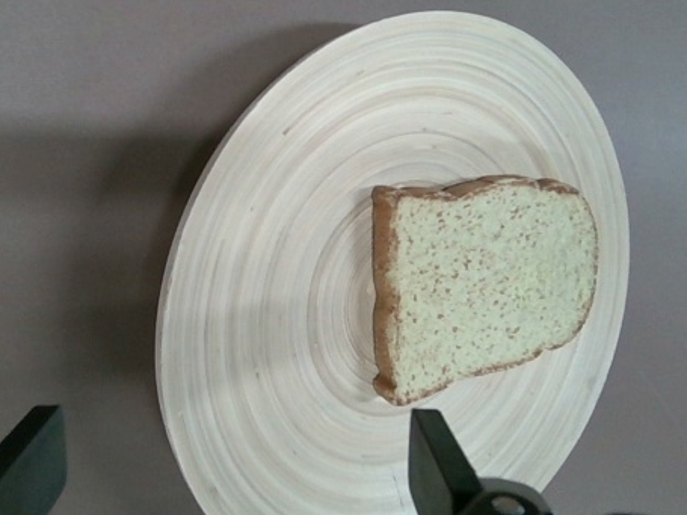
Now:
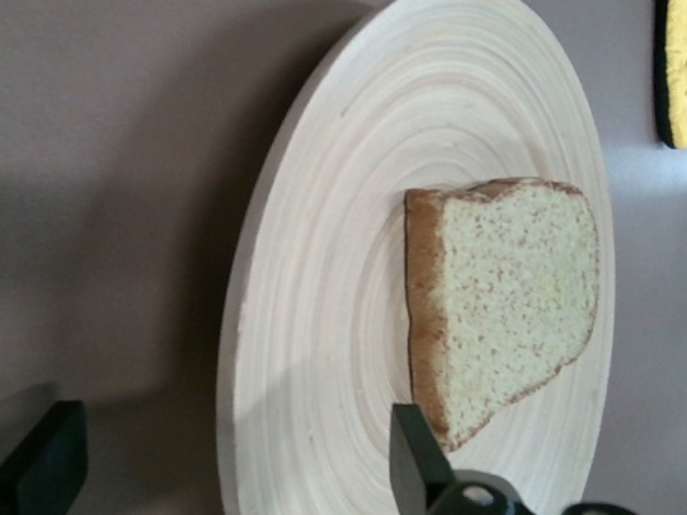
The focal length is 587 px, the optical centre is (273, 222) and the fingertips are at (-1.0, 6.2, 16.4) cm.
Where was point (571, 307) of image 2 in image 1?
[558, 298]
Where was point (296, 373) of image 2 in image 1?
[242, 326]
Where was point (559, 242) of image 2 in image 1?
[545, 237]
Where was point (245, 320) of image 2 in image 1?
[177, 287]
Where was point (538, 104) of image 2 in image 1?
[535, 109]
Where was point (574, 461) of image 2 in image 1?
[557, 437]
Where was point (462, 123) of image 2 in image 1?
[442, 128]
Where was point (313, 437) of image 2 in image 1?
[259, 373]
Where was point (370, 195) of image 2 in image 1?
[330, 191]
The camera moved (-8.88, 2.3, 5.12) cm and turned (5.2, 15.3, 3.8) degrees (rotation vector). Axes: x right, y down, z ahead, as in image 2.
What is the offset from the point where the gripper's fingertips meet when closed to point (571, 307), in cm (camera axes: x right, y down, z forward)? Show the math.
Same point in image 1: (558, 298)
Lens distortion: small
Without the rotation = (558, 298) rotated by (-5.2, -15.3, -3.8) degrees = (391, 331)
Shift in x = 391 − 571 = -180 px
Pixels from centre = 391 − 273 = 118 px
Depth = (focal length × move right − pixels from centre × move ahead) ÷ shift = (587 × (-8.88) − 118 × 5.12) ÷ (-180) = (-5212.56 − 604.16) ÷ (-180) = -5816.72 ÷ (-180) = 32.3 cm
Right of the camera = (x − centre x) × depth ÷ focal length = (571 − 273) × 32.3 ÷ 587 = 16.4 cm
Down from the camera = (y − centre y) × depth ÷ focal length = (307 − 222) × 32.3 ÷ 587 = 4.7 cm
Offset = (right, down, depth) − fingertips = (16.4, 4.7, 32.3) − (-1.0, 6.2, 16.4) = (17.4, -1.5, 15.9) cm
Would closing now pinch that exact spot? no
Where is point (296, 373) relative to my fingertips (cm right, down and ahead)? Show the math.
Same point in image 1: (242, 326)
Lens distortion: small
Without the rotation = (242, 326) rotated by (-5.2, -15.3, -3.8) degrees = (86, 397)
Shift in x = 86 − 296 = -210 px
Pixels from centre = 86 − 273 = -187 px
Depth = (focal length × move right − pixels from centre × move ahead) ÷ shift = (587 × (-8.88) − (-187) × 5.12) ÷ (-210) = (-5212.56 − (-957.44)) ÷ (-210) = -4255.12 ÷ (-210) = 20.3 cm
Right of the camera = (x − centre x) × depth ÷ focal length = (296 − 273) × 20.3 ÷ 587 = 0.8 cm
Down from the camera = (y − centre y) × depth ÷ focal length = (373 − 222) × 20.3 ÷ 587 = 5.2 cm
Offset = (right, down, depth) − fingertips = (0.8, 5.2, 20.3) − (-1.0, 6.2, 16.4) = (1.8, -1.0, 3.9) cm
Would closing now pinch that exact spot? no
